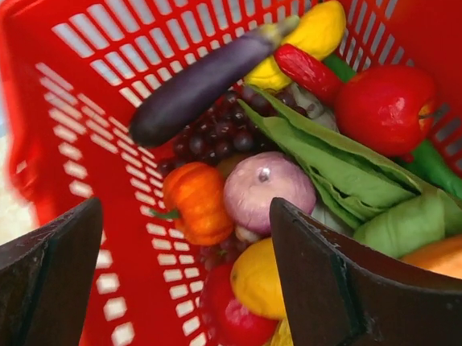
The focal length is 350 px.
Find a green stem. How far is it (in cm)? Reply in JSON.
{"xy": [168, 216], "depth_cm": 33.5}
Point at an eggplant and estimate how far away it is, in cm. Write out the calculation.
Pixel: (189, 92)
Edge pixels: (134, 141), (268, 24)
Apparent size = √((268 - 134)² + (141 - 24)²) = 178 px
Actual size ≈ 17.9 cm
Distance = focal length × actual size / apparent size = 350 × 17.9 / 178 = 35.2 cm
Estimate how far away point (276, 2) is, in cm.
33.7
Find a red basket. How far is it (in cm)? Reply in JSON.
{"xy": [104, 26], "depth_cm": 29.3}
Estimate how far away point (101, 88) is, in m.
0.340
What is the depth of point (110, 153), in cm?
31.5
